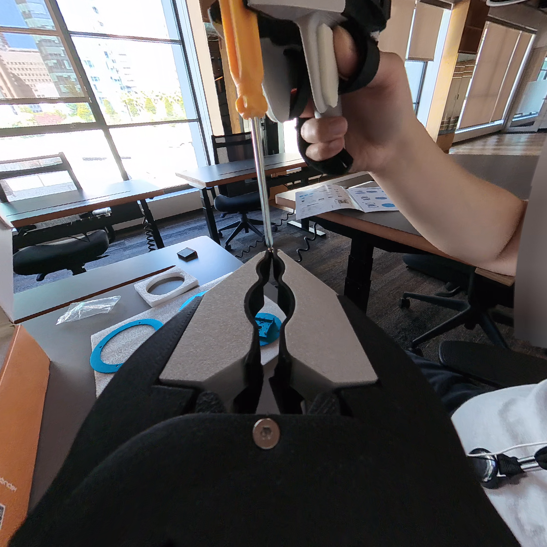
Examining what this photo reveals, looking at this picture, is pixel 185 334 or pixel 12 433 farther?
pixel 12 433

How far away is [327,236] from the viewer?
239.8 cm

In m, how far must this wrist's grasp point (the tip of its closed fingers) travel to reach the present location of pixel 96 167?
3.708

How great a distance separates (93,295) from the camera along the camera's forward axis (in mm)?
570

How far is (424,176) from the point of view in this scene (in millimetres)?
244

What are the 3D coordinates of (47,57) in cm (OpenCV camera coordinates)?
(-226.5, -216.2, 229.6)

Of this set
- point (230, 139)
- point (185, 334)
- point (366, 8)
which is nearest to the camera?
point (185, 334)

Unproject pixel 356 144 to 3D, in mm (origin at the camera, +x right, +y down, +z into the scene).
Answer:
(80, -124, 221)

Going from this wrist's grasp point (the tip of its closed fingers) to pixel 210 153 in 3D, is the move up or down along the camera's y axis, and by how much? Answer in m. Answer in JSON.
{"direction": "up", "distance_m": 1.784}

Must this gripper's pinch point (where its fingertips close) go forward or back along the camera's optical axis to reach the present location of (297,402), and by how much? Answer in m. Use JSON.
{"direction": "forward", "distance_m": 0.143}

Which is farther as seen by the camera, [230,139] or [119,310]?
[230,139]

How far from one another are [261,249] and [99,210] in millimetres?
1318

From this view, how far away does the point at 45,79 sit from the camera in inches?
92.30

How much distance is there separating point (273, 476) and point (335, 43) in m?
0.207

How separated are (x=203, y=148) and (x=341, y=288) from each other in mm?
3090

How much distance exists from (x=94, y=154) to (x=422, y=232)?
3.697 meters

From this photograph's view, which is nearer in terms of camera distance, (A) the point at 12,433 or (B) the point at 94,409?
(B) the point at 94,409

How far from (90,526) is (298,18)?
0.205m

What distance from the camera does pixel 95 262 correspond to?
7.871 feet

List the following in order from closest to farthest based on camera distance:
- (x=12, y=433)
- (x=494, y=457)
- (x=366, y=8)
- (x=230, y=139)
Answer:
(x=366, y=8), (x=494, y=457), (x=12, y=433), (x=230, y=139)

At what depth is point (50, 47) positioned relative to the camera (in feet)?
7.489

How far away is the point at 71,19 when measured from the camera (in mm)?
2289

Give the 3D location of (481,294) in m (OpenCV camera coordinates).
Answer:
(0.762, 0.076, 0.839)

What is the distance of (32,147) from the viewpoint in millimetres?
2480

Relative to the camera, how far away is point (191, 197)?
3.339 meters

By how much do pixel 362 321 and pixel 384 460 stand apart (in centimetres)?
4.3

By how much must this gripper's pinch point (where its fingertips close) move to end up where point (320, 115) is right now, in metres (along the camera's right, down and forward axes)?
(0.042, -0.122, 0.046)
